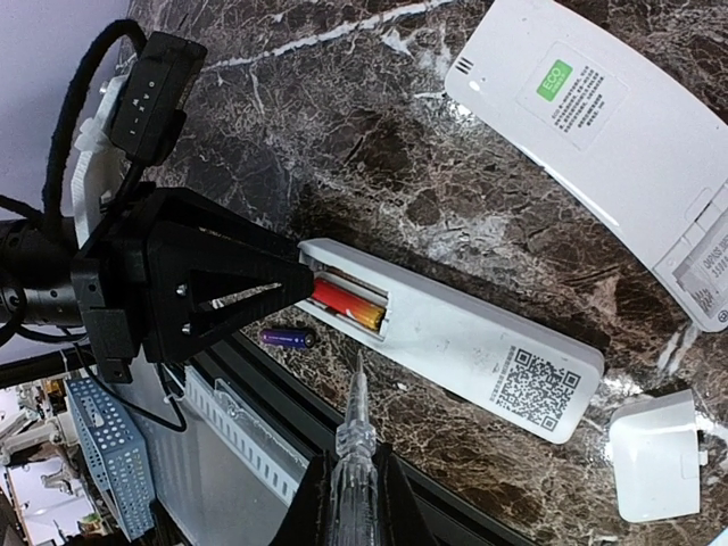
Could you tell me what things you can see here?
There are two white remotes, a white cover, a couple of batteries, a black gripper and a blue basket.
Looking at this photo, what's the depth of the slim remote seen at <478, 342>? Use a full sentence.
The z-distance from the camera to the slim remote seen at <478, 342> is 13.8 centimetres.
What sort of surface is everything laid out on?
A dark brown marble-patterned surface
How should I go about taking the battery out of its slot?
Lift one end gently, without bending the contacts
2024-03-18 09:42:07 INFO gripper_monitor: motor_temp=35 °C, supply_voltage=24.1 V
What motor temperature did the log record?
The log recorded a motor temperature of 35 °C.
